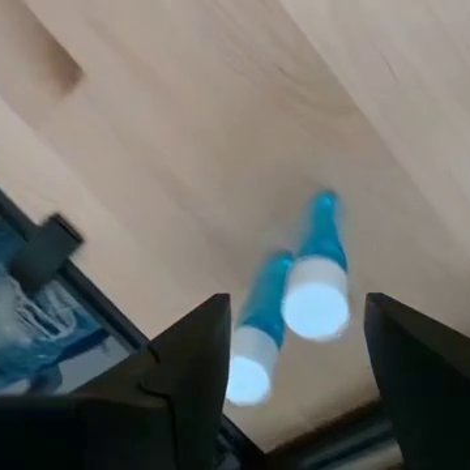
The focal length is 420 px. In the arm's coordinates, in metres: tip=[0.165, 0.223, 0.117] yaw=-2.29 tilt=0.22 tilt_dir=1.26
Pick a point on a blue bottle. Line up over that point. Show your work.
Blue bottle: pixel (316, 306)
Spot straight below the gripper: (324, 173)
Gap right in the image ≈ 0.004 m
Gap up in the image ≈ -0.021 m
Image right, in the arm's axes = (cos(yaw), sin(yaw)) = (cos(-2.29), sin(-2.29)) = (-0.659, -0.752)
Image up, in the arm's axes = (-sin(yaw), cos(yaw)) = (0.752, -0.659)
Move = gap right × image right + gap up × image up = 0.004 × (-0.659, -0.752) + (-0.021) × (0.752, -0.659) = (-0.018, 0.011) m
New position = tip + move = (0.165, 0.223) + (-0.018, 0.011) = (0.147, 0.234) m
Distance to move = √((-0.018)² + 0.011²) = 0.021 m
Lined up before moving (within 0.02 m)? 0.021 ≥ 0.02, so no
